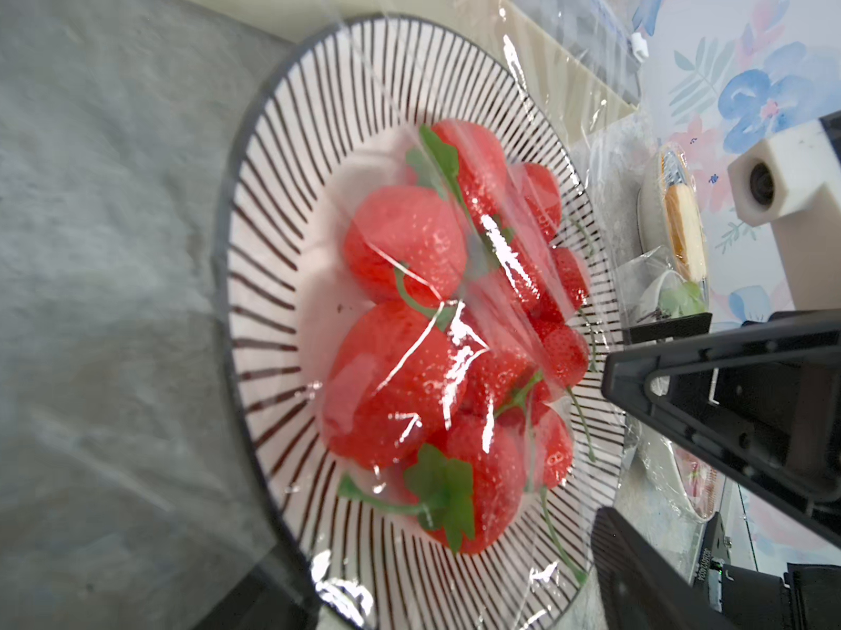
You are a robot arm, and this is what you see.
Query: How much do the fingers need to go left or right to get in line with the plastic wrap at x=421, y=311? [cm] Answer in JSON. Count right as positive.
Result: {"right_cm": -1.2}
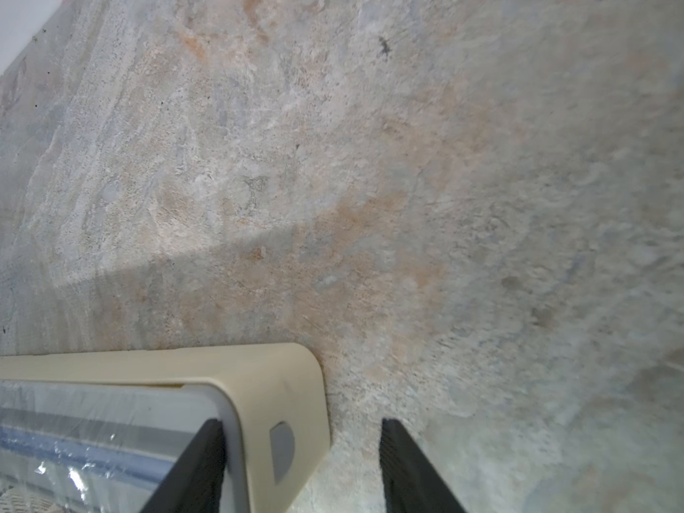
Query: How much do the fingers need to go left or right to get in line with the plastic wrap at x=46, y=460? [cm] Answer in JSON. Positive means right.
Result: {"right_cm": -11.6}
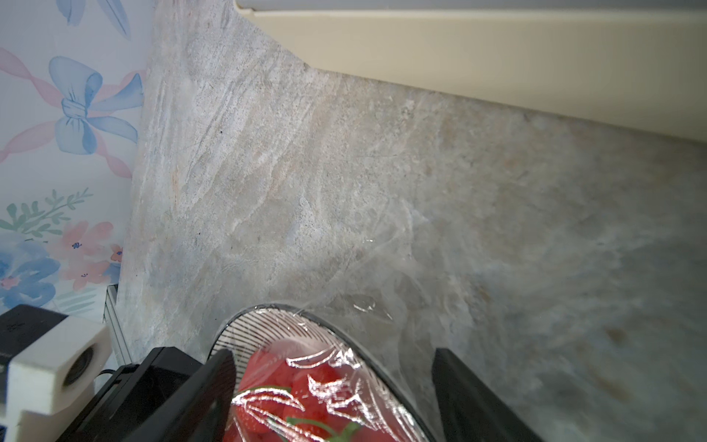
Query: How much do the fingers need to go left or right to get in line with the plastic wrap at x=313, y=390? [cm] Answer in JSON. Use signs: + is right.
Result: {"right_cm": -1.4}
